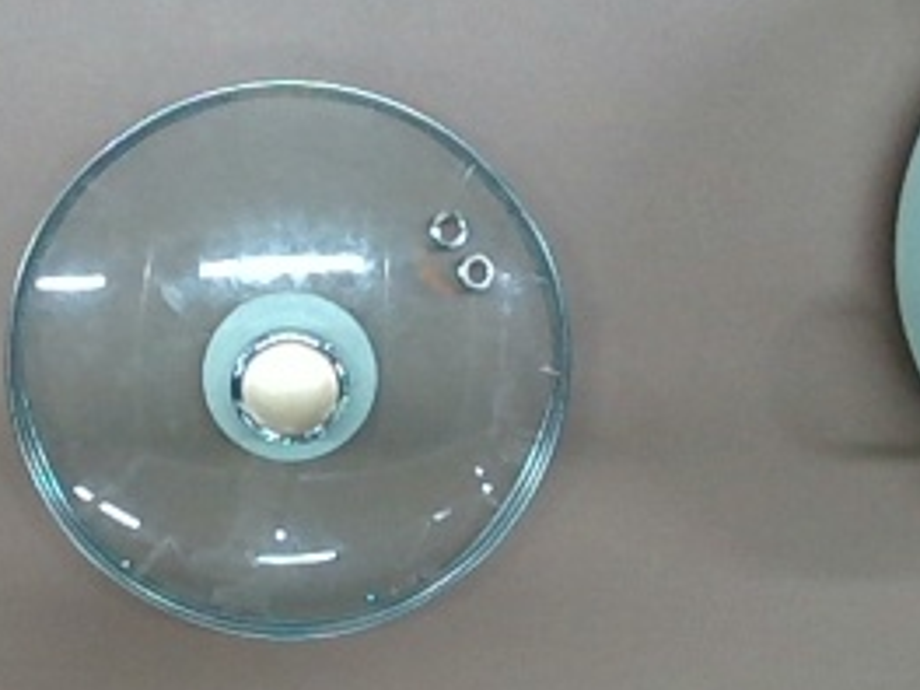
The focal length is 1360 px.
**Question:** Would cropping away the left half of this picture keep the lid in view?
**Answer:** no

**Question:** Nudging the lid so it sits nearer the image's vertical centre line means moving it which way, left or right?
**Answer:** right

